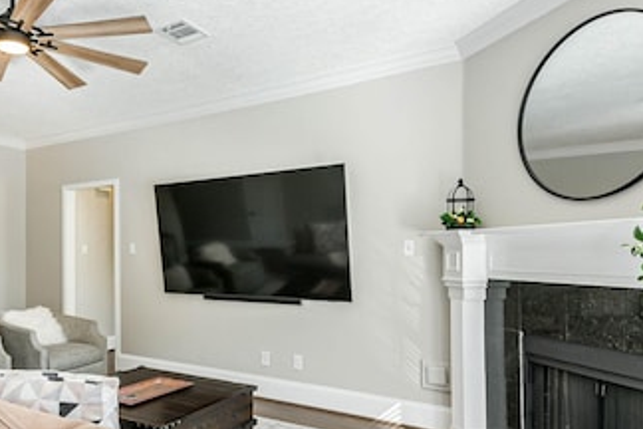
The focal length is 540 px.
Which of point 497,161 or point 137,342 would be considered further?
point 137,342

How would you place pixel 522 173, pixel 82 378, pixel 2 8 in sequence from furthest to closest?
1. pixel 522 173
2. pixel 2 8
3. pixel 82 378

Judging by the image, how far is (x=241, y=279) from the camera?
4.51 m

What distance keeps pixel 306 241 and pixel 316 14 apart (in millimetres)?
1673

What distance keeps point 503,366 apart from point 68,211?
14.5 feet

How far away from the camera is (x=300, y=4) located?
3.14 m

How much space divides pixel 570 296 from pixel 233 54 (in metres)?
2.50

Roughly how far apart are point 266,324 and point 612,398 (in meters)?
2.38

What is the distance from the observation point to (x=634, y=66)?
2.90m

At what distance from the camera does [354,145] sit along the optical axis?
4.21 meters

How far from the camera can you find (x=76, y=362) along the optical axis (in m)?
3.85

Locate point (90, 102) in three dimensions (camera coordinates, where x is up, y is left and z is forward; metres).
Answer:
(1.00, 2.06, 4.49)

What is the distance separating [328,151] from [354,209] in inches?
19.6

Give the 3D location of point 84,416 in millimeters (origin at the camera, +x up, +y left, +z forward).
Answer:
(-636, 743, 1529)

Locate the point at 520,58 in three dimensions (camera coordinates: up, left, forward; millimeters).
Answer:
(874, -1078, 3483)

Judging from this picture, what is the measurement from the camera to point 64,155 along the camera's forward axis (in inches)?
216

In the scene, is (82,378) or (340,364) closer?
(82,378)

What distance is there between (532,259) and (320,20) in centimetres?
181

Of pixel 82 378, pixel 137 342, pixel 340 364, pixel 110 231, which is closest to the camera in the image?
pixel 82 378

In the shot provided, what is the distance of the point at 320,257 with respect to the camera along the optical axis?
13.7 ft

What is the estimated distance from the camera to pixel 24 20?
2.27 meters

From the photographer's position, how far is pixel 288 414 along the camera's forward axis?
4.01 meters

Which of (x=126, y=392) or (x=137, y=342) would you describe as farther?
(x=137, y=342)
